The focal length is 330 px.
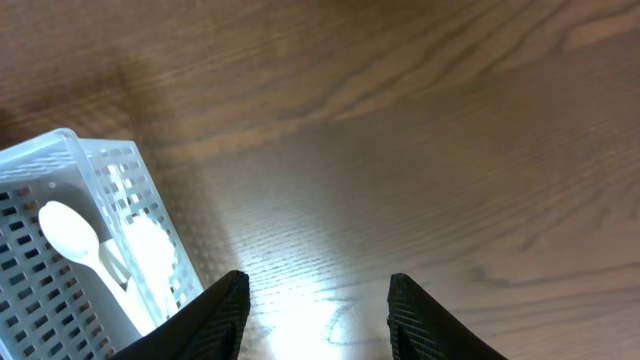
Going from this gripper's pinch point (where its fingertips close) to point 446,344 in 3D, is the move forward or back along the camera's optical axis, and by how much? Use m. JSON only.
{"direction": "back", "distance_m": 0.035}

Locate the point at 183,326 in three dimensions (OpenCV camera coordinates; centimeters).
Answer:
(-2.6, 2.9, 6.2)

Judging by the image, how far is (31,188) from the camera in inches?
11.62

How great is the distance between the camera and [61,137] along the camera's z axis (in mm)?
210

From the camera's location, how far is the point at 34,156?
22.6cm

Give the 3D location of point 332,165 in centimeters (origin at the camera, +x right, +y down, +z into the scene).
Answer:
(1.5, -1.2, 30.8)

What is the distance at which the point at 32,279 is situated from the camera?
0.27 meters

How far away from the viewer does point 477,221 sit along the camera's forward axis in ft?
1.05

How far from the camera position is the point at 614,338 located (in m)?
0.34

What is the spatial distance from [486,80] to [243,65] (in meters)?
0.22

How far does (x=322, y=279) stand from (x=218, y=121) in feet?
0.60

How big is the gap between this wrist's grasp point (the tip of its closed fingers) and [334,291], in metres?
0.25

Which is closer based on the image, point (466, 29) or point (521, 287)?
point (466, 29)

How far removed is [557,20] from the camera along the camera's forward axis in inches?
11.42

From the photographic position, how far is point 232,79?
0.966 feet

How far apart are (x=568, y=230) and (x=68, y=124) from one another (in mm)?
494

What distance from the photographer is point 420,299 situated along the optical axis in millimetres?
77

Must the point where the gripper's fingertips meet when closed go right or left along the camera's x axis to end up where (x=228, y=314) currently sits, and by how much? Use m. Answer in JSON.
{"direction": "left", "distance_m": 0.022}

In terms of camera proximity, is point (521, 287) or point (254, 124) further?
point (521, 287)

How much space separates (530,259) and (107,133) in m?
0.43

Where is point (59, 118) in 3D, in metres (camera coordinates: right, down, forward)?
(-0.238, -0.056, 0.297)

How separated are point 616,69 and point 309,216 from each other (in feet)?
1.04

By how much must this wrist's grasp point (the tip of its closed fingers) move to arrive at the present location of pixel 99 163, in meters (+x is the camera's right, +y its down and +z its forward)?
(-0.161, -0.046, 0.143)

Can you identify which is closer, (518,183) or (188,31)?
(188,31)

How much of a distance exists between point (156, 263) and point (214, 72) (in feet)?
0.59
